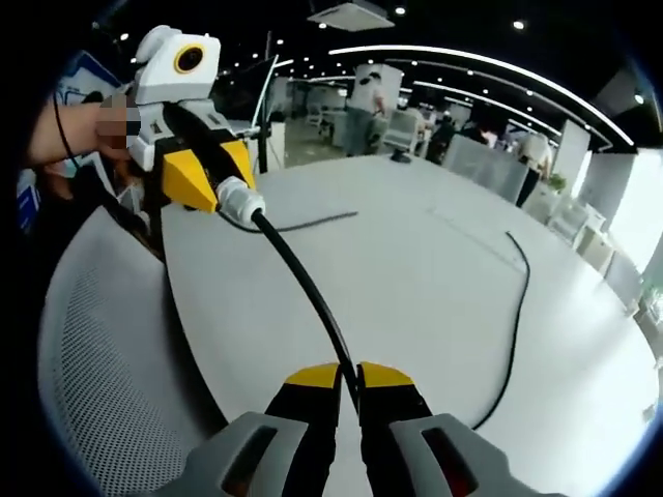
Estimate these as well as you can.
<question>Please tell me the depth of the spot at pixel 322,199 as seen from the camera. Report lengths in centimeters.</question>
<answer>Roughly 51.7 cm from the viewpoint.</answer>
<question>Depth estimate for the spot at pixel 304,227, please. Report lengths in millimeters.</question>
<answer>416 mm from the camera.</answer>
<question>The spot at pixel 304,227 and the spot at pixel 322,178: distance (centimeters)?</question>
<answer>About 27.9 cm.</answer>
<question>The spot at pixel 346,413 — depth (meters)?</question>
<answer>It's roughly 0.177 m from the lens.</answer>
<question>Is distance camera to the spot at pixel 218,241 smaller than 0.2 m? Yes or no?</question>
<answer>no</answer>
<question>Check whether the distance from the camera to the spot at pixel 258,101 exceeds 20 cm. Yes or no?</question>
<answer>yes</answer>
